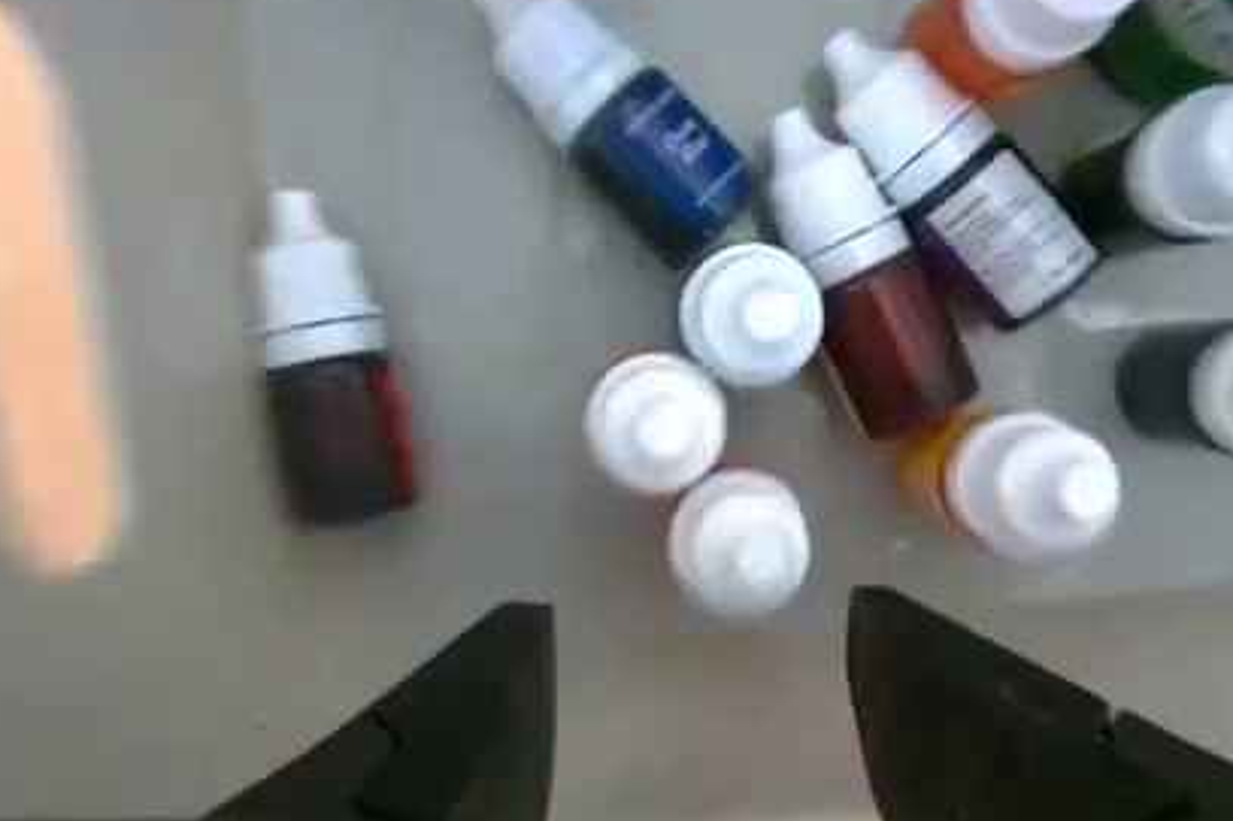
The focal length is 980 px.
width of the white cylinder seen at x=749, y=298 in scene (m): 0.018
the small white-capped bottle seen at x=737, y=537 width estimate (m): 0.017
